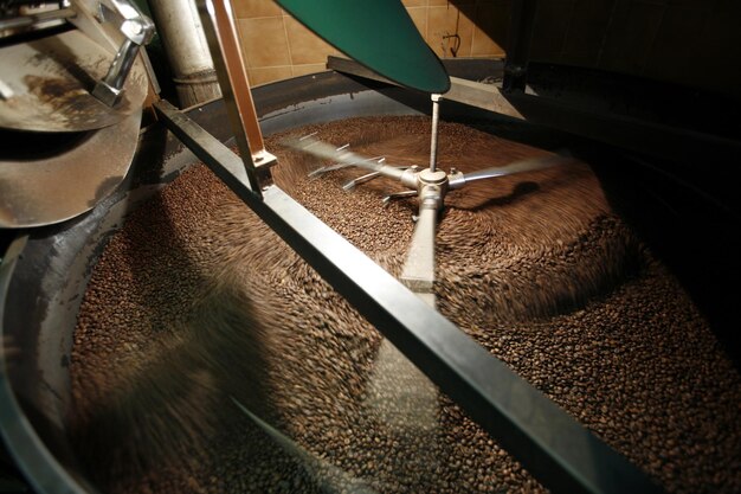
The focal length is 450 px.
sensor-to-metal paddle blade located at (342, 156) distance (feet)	6.1
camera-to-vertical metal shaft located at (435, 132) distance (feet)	4.7
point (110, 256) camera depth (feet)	5.0
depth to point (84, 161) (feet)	4.8
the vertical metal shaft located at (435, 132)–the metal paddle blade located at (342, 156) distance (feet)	1.8
